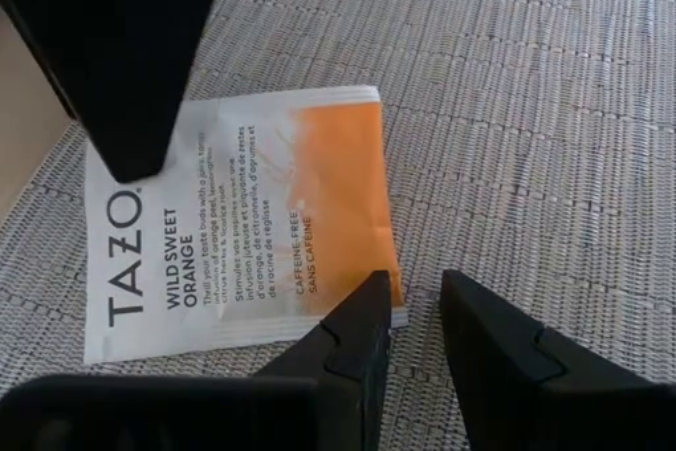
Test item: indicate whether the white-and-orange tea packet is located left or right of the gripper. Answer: Left.
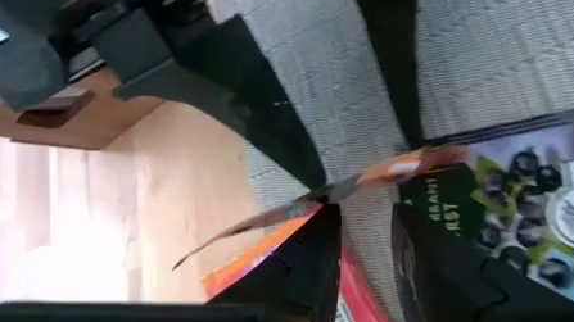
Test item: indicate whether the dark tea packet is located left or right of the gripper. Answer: Right.
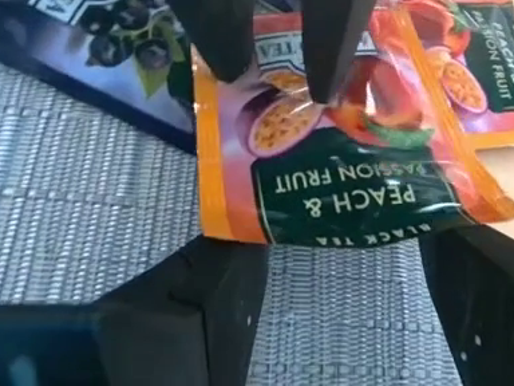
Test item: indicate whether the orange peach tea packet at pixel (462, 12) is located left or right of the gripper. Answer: Right.
